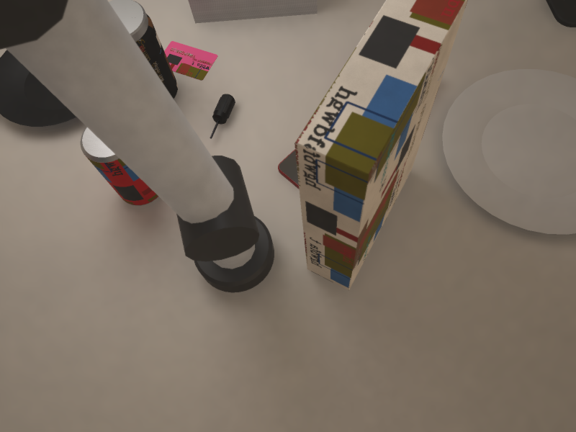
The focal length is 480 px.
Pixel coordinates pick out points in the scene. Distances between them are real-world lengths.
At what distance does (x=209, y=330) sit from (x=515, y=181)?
43.5 cm

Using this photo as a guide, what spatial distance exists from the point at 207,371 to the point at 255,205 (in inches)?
8.61

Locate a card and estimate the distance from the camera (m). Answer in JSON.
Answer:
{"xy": [189, 60], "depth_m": 0.756}

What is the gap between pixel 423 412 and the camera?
1.725ft

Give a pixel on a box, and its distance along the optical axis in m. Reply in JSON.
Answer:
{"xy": [371, 132], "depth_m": 0.340}

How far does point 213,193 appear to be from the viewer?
1.365 feet

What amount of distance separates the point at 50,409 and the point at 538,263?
0.602 metres

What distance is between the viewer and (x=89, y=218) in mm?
653

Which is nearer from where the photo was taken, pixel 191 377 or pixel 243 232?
pixel 243 232

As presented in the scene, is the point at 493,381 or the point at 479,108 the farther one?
the point at 479,108

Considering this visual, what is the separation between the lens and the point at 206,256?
48.6 centimetres

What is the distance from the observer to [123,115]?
291 millimetres

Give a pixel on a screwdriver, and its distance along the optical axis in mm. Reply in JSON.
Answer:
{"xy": [222, 110], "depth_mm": 687}

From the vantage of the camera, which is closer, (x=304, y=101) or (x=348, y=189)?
(x=348, y=189)

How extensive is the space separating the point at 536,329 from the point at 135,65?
1.683 ft

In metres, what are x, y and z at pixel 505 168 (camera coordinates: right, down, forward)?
(0.288, -0.063, 0.637)

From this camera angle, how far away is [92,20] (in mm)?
241

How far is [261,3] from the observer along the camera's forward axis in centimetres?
75.8

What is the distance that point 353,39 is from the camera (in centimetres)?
75.2

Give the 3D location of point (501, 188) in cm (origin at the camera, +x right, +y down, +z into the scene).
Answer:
(27.6, -3.6, 62.2)
